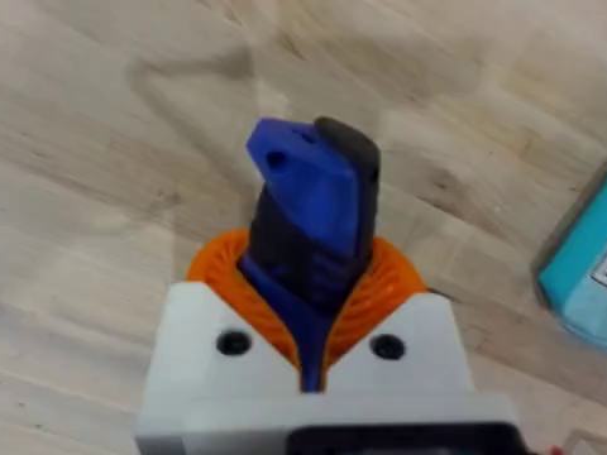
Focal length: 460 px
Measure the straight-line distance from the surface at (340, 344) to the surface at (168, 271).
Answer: Approx. 0.109 metres.
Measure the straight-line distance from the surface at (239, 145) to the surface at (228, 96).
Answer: Approx. 0.019 metres.
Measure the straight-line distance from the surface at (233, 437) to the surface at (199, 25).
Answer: Approx. 0.129 metres.
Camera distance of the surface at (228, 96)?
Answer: Approx. 0.167 metres.
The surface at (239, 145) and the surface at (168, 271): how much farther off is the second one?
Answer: Approx. 0.027 metres.
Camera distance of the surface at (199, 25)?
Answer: Approx. 0.155 metres.
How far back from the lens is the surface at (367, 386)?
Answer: Approx. 0.102 metres.
